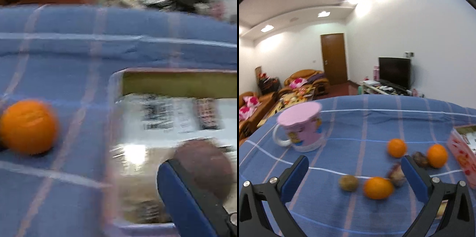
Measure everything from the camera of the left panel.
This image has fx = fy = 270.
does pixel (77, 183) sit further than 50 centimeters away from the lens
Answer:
no
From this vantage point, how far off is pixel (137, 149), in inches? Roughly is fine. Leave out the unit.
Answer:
9
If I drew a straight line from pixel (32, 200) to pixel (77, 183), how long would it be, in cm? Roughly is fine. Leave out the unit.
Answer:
3
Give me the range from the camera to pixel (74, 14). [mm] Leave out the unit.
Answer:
318
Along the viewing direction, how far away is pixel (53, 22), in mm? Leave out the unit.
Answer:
315
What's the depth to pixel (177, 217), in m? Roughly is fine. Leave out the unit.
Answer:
0.10
